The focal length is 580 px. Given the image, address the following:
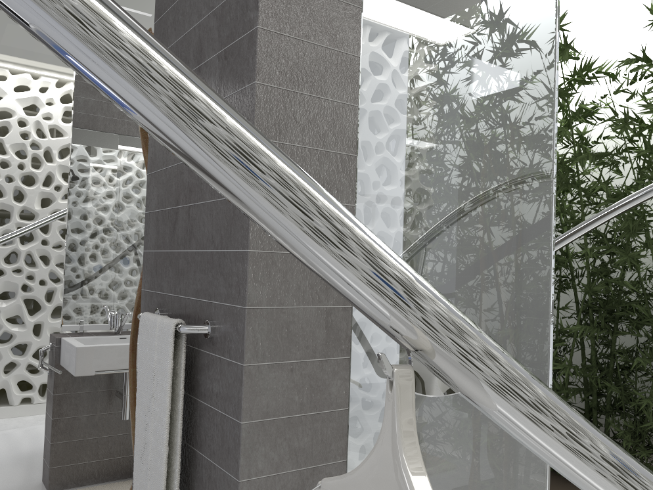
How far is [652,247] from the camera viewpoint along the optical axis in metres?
3.91

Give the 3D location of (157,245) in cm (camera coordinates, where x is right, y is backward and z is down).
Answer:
(-55, -190, 0)

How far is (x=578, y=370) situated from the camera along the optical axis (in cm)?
422

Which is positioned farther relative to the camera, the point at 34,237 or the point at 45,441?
the point at 34,237

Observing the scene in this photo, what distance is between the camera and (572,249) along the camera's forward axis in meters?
5.19

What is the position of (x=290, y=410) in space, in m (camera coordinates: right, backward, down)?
(-0.09, -1.42, 0.40)

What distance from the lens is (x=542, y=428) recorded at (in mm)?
534

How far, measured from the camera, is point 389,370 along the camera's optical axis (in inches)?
19.7

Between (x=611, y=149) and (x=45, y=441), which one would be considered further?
(x=611, y=149)

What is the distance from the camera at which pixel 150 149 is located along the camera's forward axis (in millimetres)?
2019

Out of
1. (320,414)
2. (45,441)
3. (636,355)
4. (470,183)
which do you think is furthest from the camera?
(636,355)

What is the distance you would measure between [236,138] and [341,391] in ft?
3.85

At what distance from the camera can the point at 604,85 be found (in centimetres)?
501

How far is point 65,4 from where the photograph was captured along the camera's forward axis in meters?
0.40

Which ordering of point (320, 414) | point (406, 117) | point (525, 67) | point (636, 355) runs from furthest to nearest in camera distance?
point (636, 355)
point (525, 67)
point (406, 117)
point (320, 414)

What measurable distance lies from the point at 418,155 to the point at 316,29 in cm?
46

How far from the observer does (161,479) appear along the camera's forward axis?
1519 mm

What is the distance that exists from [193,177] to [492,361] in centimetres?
131

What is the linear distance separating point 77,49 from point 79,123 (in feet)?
10.9

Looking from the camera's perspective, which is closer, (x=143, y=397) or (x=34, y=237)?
(x=143, y=397)

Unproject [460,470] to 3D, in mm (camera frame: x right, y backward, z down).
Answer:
(405, -1763, 683)

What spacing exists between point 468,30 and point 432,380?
1.54 m

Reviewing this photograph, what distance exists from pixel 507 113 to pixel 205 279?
43.7 inches
